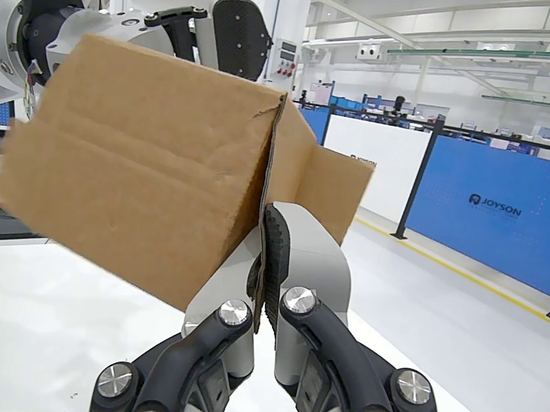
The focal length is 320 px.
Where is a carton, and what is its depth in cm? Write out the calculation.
Position in the image: (147, 162)
Edge pixels: (124, 279), (234, 76)
Apparent size = √((234 − 124)² + (279 − 76)²) = 231 px
Actual size ≈ 8.3 cm
Depth = focal length × actual size / apparent size = 320 × 8.3 / 231 = 11.5 cm
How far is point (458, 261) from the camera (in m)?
2.813
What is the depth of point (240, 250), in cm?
11.5
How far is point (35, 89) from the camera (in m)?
0.228
